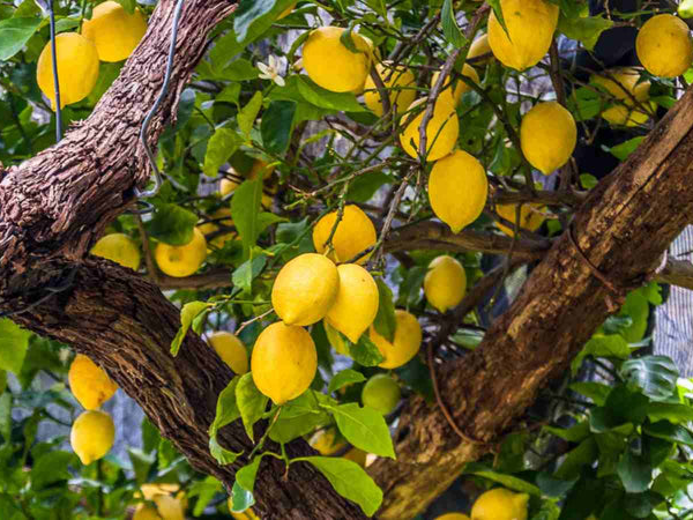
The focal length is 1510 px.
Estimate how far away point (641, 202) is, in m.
1.716
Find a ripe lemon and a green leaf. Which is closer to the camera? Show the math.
Ripe lemon: pixel (283, 362), depth ≈ 144.5 cm
Green leaf: pixel (349, 481), depth ≈ 169.2 cm
Comparison: 144.5 < 169.2
Closer to the camera: ripe lemon
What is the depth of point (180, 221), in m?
1.897
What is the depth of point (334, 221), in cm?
151.4
